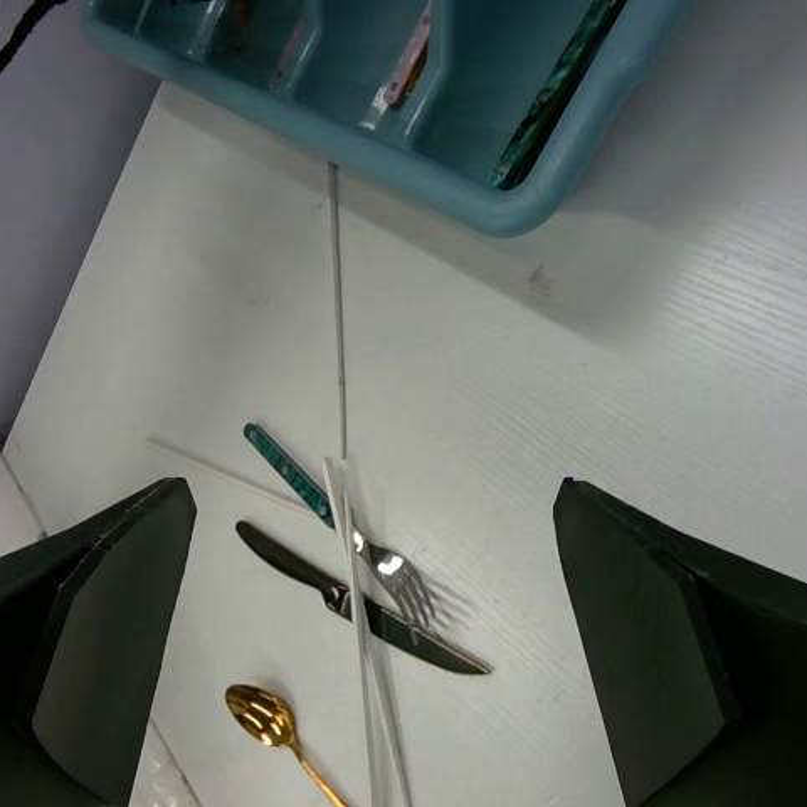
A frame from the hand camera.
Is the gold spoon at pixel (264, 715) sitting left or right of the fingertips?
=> left
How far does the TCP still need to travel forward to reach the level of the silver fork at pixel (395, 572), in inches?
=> around 4.1 in
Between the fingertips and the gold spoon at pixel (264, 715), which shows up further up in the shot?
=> the fingertips
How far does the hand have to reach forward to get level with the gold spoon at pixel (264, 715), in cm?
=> around 4.7 cm
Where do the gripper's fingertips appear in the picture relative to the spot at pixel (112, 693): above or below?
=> above
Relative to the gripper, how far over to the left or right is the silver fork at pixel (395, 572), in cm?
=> right: 1.6 cm
